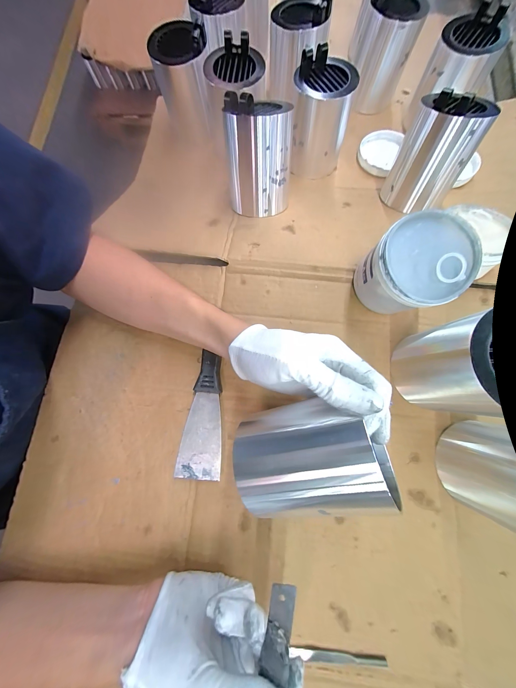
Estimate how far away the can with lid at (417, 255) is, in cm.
24.7
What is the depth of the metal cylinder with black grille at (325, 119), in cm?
35.3
